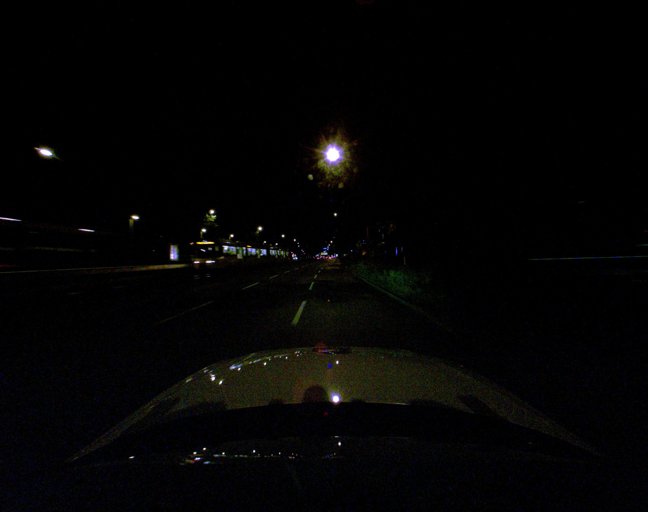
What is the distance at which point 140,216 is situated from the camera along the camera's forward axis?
3498 cm

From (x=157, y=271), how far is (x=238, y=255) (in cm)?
987

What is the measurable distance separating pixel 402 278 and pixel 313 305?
15.5 feet

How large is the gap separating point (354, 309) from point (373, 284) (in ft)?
18.1

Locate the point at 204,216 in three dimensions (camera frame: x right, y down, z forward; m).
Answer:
(-24.76, -7.50, 48.45)

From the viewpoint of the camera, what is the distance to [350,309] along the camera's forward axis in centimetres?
706

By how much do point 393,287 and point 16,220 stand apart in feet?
60.8

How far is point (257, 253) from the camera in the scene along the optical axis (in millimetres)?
38396

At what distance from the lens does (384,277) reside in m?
12.9

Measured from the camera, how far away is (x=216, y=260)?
25.7 metres

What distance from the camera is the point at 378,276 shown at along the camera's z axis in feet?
44.2

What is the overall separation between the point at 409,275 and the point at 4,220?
20.2 meters

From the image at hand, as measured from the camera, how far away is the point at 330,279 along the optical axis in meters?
16.3

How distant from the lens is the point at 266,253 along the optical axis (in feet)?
143

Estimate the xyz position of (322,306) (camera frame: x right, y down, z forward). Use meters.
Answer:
(-0.17, 1.58, 7.48)

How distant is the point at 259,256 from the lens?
3950 cm

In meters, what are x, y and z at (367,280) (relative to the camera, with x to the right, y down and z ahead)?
(2.27, 1.49, 14.02)
